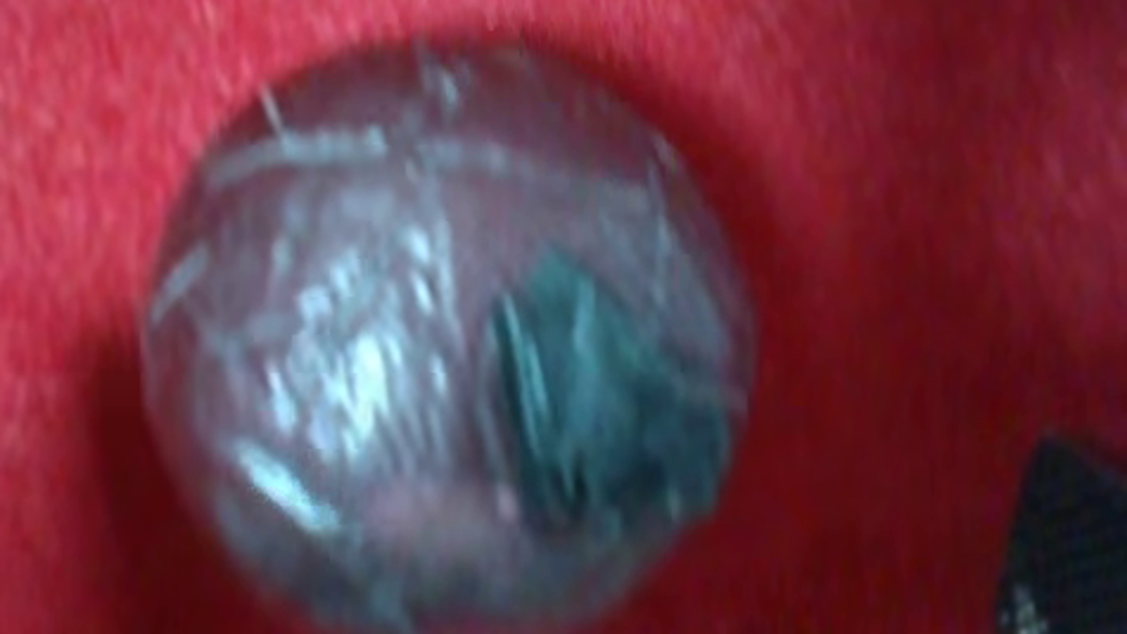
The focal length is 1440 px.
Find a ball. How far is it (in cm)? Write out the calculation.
Pixel: (449, 335)
Edges: (228, 125), (655, 563)
Size in pixels = √((655 − 228)² + (563 − 125)²) = 612 px
Real size ≈ 5.7 cm
Distance = focal length × real size ÷ size in pixels = 1440 × 5.7 ÷ 612 = 13.4 cm
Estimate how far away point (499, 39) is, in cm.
17.6
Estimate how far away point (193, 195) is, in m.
0.134
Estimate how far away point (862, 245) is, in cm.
18.3
